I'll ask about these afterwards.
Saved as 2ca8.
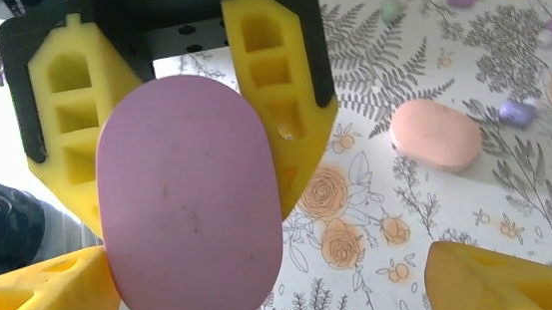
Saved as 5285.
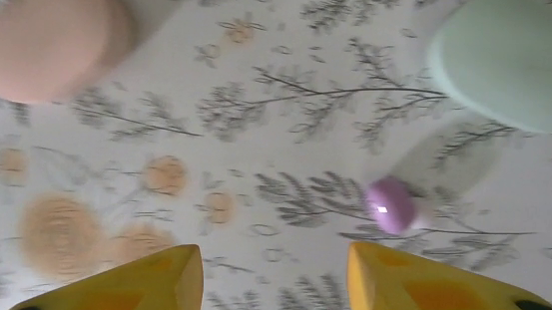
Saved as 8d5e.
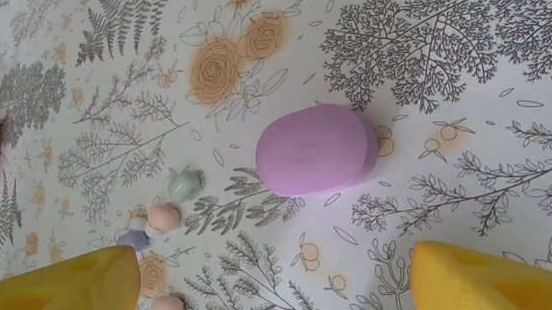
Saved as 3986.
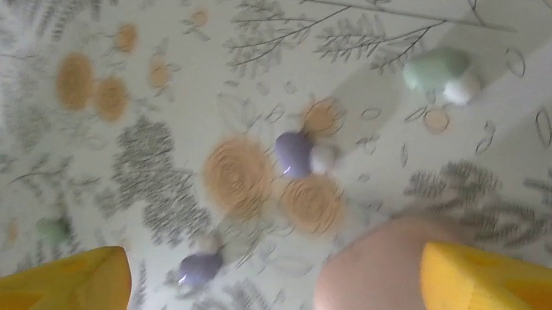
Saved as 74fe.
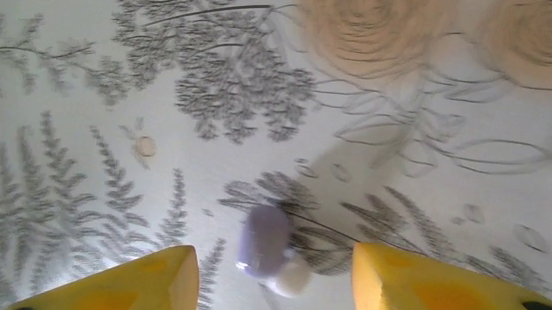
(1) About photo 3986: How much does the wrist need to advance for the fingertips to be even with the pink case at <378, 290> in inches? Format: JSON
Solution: {"answer_in": 1.0}
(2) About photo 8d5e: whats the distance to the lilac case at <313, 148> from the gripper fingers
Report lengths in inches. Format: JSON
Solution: {"answer_in": 3.6}
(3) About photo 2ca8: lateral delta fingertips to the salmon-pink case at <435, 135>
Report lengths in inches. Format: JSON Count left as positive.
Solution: {"left_in": -4.3}
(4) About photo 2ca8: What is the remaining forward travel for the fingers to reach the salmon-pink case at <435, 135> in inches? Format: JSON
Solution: {"answer_in": 6.2}
